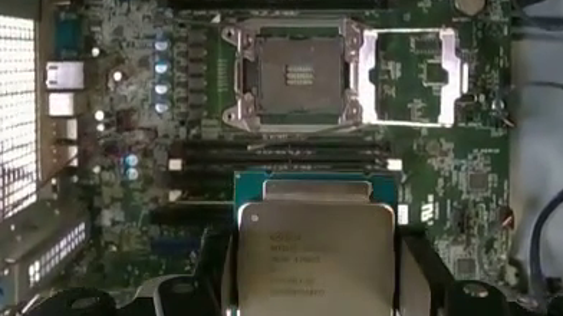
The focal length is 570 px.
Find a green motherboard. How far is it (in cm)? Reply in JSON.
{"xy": [220, 73], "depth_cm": 38.2}
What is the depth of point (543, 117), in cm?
39.9
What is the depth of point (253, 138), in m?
0.383
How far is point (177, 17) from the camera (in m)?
0.381
